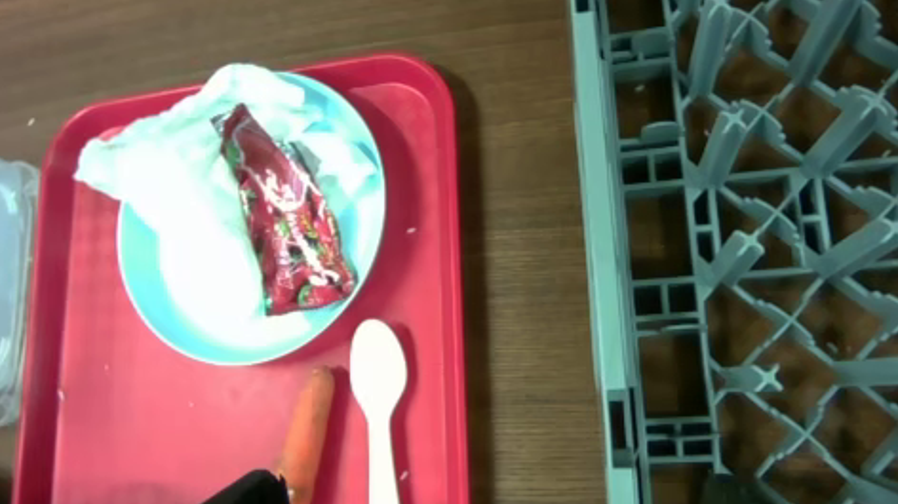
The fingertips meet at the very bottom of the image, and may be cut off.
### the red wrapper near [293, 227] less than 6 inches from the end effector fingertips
no

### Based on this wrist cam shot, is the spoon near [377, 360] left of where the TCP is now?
yes

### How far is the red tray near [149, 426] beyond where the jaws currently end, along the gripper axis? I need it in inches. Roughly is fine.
10 inches

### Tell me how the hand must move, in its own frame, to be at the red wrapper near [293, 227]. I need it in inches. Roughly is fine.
left: 5 inches, down: 2 inches, forward: 11 inches

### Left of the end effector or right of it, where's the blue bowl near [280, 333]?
left

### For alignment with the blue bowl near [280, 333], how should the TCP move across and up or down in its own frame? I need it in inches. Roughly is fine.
left: 5 inches, down: 5 inches

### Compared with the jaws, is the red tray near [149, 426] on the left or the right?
left

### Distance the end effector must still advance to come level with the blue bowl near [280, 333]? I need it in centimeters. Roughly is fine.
25 centimeters

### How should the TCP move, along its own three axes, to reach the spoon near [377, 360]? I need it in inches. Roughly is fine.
left: 3 inches, down: 5 inches, forward: 9 inches

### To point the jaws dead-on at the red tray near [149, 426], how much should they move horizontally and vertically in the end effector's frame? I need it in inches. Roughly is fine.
left: 9 inches, down: 7 inches

